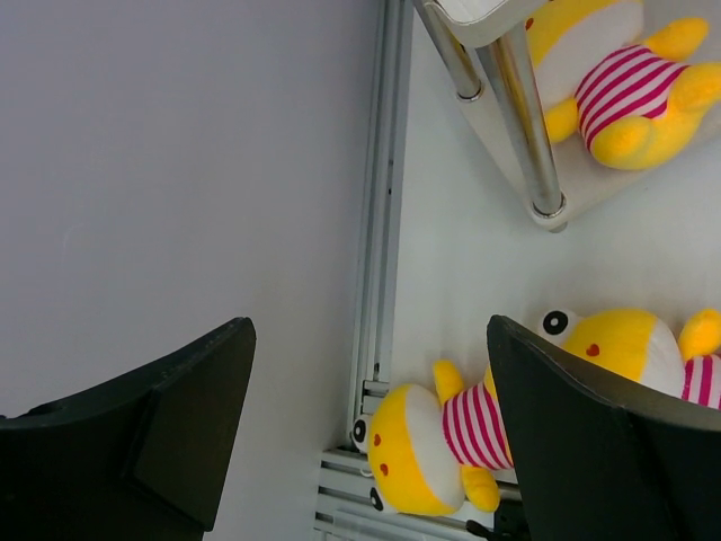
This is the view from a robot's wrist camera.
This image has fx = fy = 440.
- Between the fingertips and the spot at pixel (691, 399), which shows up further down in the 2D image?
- The spot at pixel (691, 399).
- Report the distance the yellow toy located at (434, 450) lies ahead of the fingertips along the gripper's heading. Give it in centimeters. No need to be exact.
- 6 cm.
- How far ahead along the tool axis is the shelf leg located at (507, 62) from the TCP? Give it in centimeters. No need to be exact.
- 14 cm.
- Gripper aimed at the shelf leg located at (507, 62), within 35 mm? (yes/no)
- No.
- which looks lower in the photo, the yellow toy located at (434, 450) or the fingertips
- The yellow toy located at (434, 450).
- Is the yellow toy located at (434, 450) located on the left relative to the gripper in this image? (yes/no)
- No.
